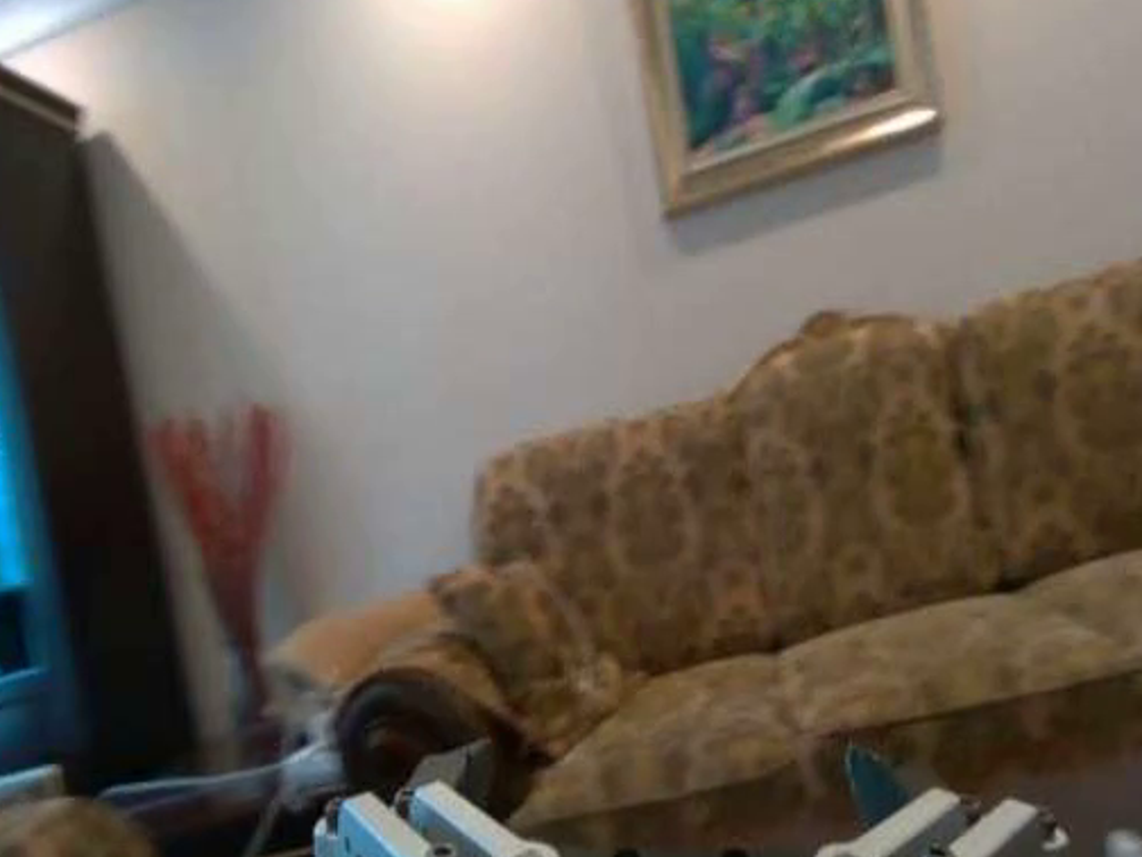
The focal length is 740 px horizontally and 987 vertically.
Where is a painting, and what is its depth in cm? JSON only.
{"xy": [782, 69], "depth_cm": 205.6}
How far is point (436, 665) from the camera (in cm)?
137.5
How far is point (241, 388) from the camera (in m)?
2.353
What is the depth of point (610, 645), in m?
1.814
